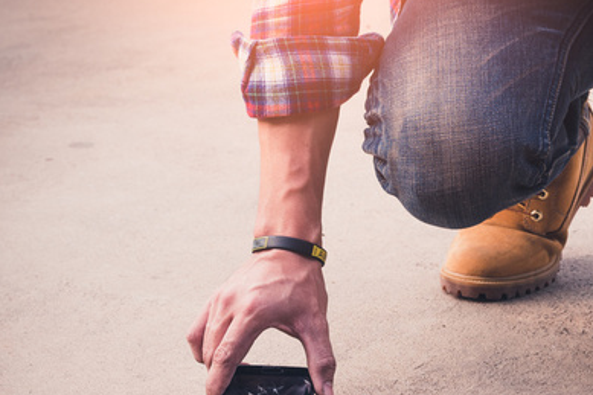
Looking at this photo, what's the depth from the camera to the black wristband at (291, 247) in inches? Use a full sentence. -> In this image, the depth of the black wristband at (291, 247) is roughly 44 inches.
